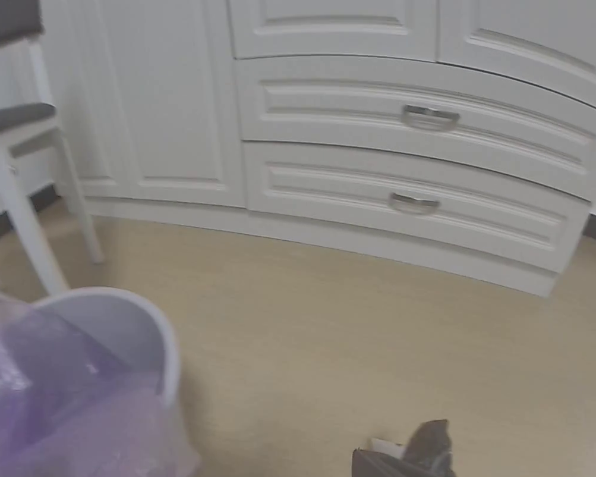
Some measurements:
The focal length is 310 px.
need distance pixel [285, 281] to pixel [17, 244]
A: 2701 millimeters
B: 589 millimeters
C: 1626 millimeters
D: 979 millimeters
Answer:
D: 979 millimeters
What is the depth value of pixel [173, 40]?
A: 1269 millimeters
B: 630 millimeters
Answer:
B: 630 millimeters
How far back from the lens is pixel [17, 244]?
A: 1544 millimeters
B: 816 millimeters
Answer:
B: 816 millimeters
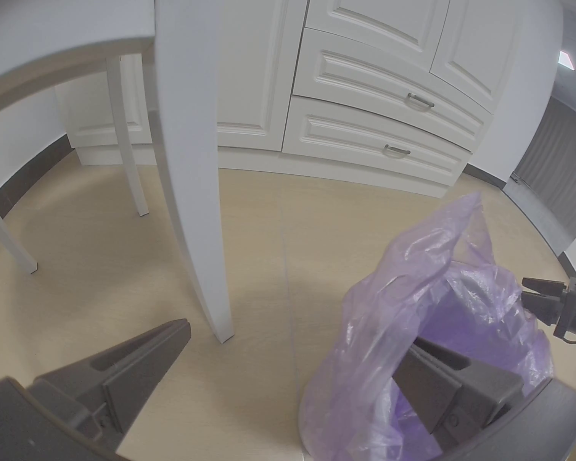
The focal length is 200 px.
need distance pixel [231, 166] to pixel [284, 48]
A: 239 millimeters
B: 395 millimeters
Answer:
B: 395 millimeters
What is the depth value of pixel [284, 48]?
A: 176 millimeters
B: 830 millimeters
C: 382 millimeters
D: 81 millimeters
Answer:
C: 382 millimeters
How far back from the lens is pixel [231, 166]?
A: 635 millimeters
B: 962 millimeters
Answer:
A: 635 millimeters
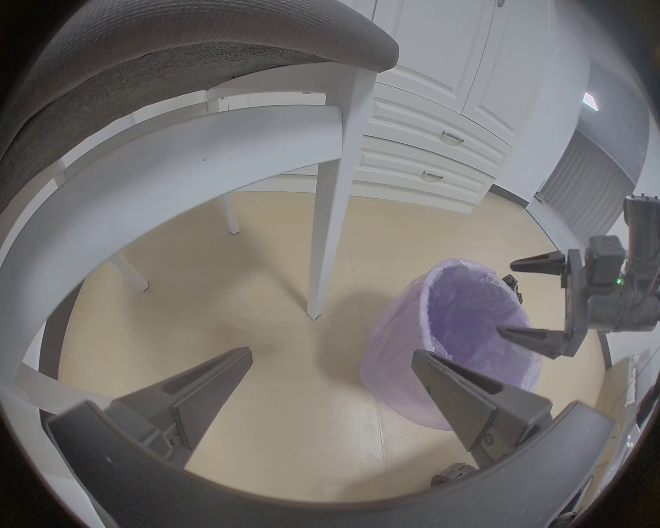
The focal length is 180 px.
need distance pixel [466, 198] to pixel [240, 194]
A: 304 millimeters
B: 574 millimeters
C: 1084 millimeters
D: 2047 millimeters
Answer:
C: 1084 millimeters
What is the depth value of pixel [478, 220]?
A: 844 millimeters
B: 419 millimeters
C: 208 millimeters
D: 1699 millimeters
Answer:
A: 844 millimeters
How far back from the lens is pixel [230, 235]?
A: 519 millimeters
B: 1726 millimeters
C: 285 millimeters
D: 947 millimeters
Answer:
A: 519 millimeters
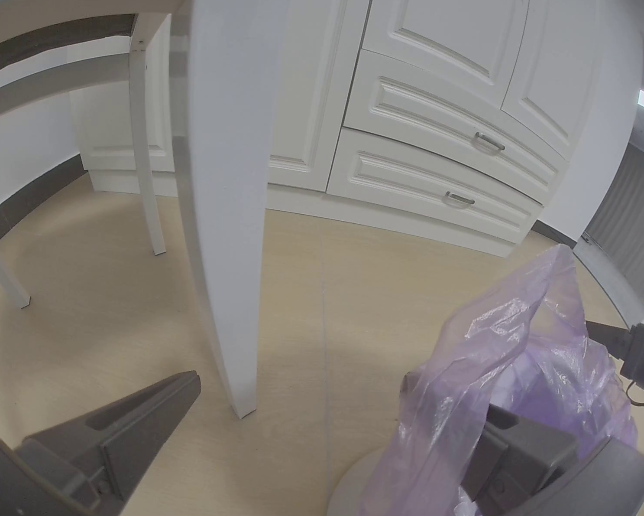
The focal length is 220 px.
need distance pixel [147, 232] to pixel [118, 249]
A: 55 millimeters
B: 87 millimeters
Answer:
B: 87 millimeters
What is the depth value of pixel [490, 205]?
A: 627 millimeters
B: 1449 millimeters
C: 2202 millimeters
D: 954 millimeters
Answer:
A: 627 millimeters
How far back from the lens is pixel [118, 249]?
A: 741 millimeters
B: 384 millimeters
C: 1431 millimeters
D: 2763 millimeters
Answer:
B: 384 millimeters
